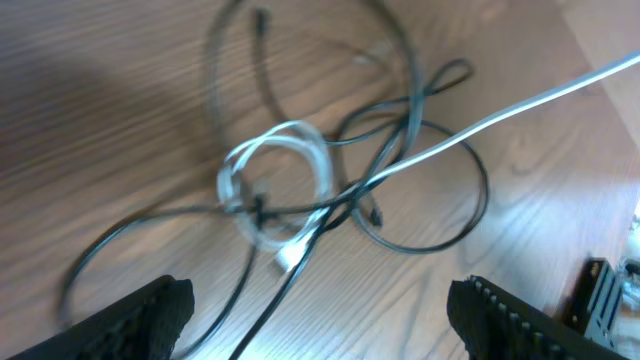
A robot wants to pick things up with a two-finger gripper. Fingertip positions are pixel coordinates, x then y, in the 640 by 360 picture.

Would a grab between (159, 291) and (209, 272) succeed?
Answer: Yes

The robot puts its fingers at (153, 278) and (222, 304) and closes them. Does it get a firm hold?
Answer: Yes

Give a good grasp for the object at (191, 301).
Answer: [[166, 302], [209, 290]]

